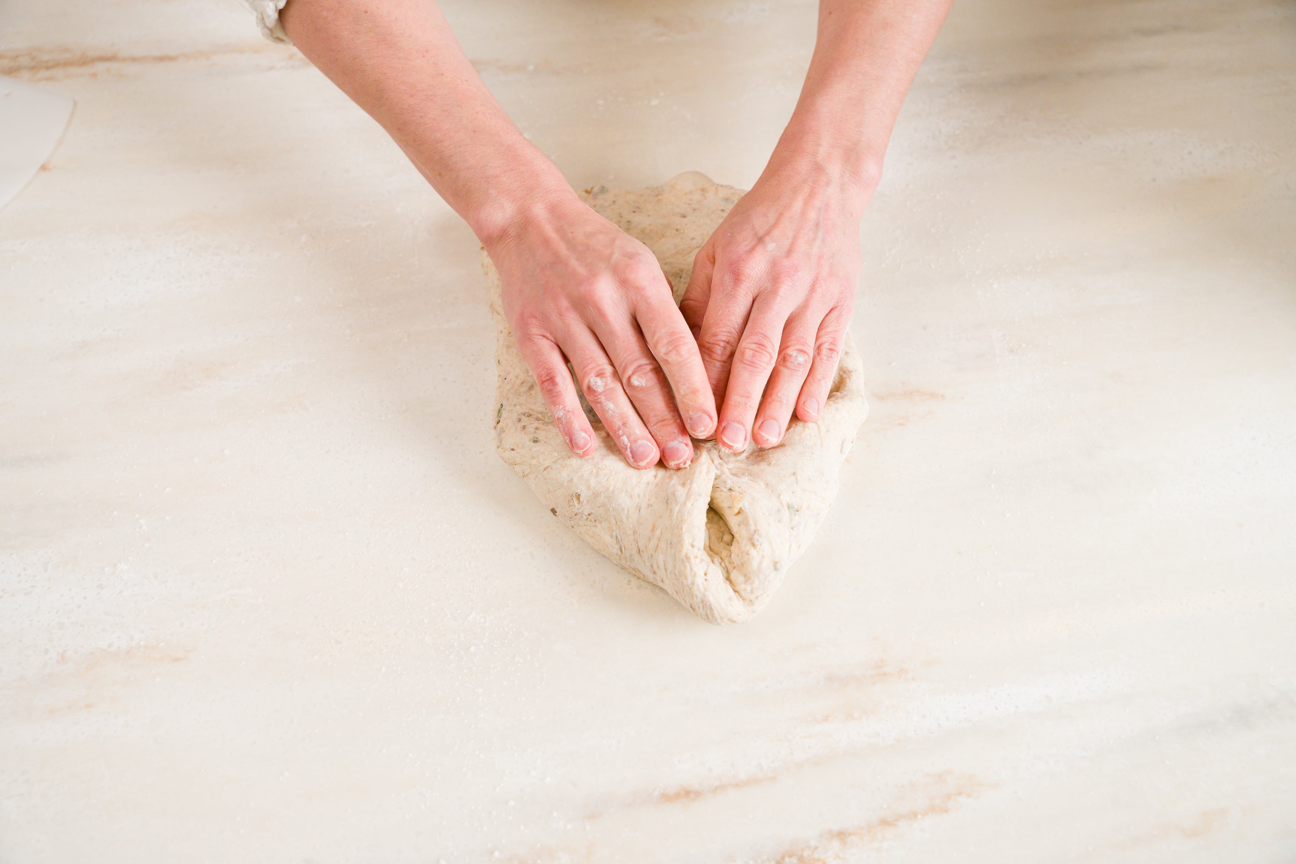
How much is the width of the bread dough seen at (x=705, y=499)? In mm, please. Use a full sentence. The real-world width of the bread dough seen at (x=705, y=499) is close to 195 mm.
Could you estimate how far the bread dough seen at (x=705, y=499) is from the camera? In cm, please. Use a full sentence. From where the picture was taken, the bread dough seen at (x=705, y=499) is about 54.7 cm away.
